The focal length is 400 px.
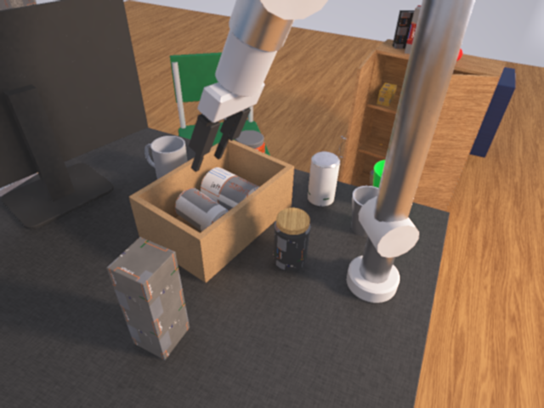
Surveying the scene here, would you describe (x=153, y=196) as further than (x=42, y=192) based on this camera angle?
No

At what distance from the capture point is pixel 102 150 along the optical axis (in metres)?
1.151

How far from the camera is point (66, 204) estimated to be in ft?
3.117

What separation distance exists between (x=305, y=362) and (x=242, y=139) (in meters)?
0.567

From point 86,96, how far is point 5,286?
1.469ft

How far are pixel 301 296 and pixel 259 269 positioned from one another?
106 millimetres

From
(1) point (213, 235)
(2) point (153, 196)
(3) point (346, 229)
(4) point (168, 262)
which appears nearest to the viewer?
(4) point (168, 262)

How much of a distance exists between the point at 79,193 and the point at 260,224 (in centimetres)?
46.6

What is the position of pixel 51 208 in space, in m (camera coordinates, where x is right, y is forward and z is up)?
(-0.519, 0.937, -0.011)

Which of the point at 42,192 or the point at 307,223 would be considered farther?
the point at 42,192

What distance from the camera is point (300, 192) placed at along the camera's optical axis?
1024mm

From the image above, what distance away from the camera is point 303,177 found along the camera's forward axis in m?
1.076

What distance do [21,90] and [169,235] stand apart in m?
0.421

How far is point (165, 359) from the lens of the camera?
2.184 ft

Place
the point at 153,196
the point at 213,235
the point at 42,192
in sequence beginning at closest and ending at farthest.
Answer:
the point at 213,235, the point at 153,196, the point at 42,192

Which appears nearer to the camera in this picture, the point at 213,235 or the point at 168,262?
the point at 168,262

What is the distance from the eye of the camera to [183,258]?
0.799 metres

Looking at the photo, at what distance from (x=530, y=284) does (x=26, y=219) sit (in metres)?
2.185

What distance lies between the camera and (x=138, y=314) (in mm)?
605

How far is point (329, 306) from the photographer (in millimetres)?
757

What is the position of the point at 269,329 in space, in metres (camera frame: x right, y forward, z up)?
(-0.005, 0.716, -0.225)

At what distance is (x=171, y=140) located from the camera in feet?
3.373

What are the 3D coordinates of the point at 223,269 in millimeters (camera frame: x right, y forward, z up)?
(-99, 820, -136)
